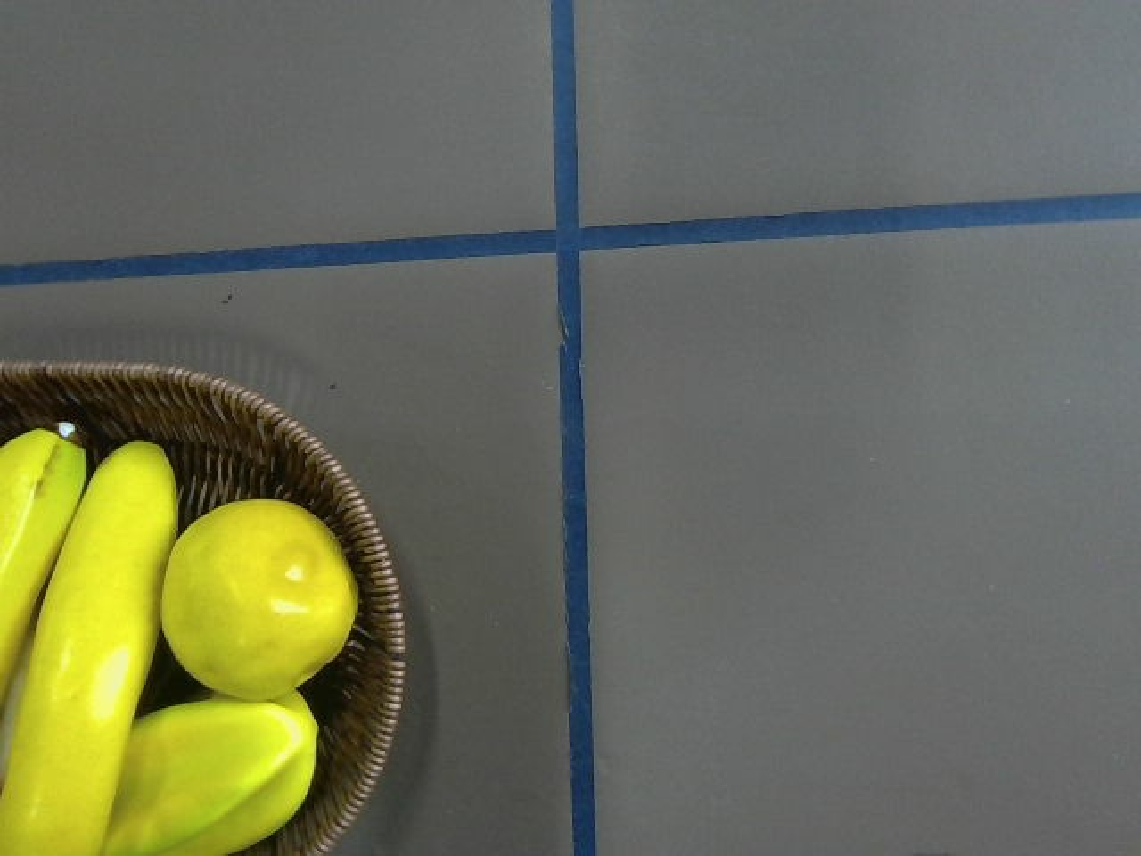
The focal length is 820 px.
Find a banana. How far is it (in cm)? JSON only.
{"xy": [91, 660], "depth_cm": 29.5}
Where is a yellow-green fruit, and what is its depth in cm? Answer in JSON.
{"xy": [205, 767], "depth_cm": 31.2}
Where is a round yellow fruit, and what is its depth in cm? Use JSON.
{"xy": [259, 600], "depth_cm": 30.3}
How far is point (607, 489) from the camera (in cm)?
36.2
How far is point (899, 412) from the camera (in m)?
0.346
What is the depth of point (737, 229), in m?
0.354
